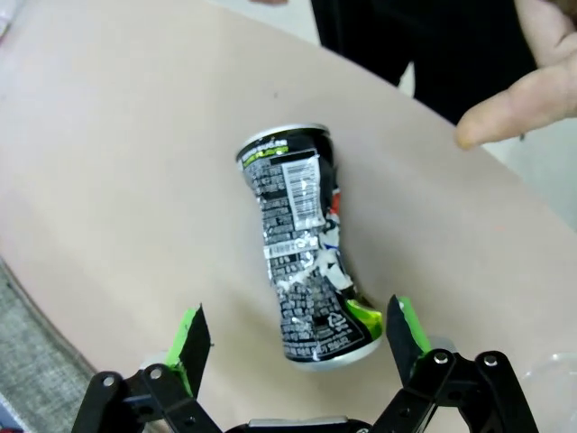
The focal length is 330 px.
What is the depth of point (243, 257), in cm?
19.5
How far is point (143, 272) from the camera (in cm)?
20.3
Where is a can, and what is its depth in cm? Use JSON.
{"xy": [331, 329], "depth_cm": 14.0}
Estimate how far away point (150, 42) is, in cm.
21.8
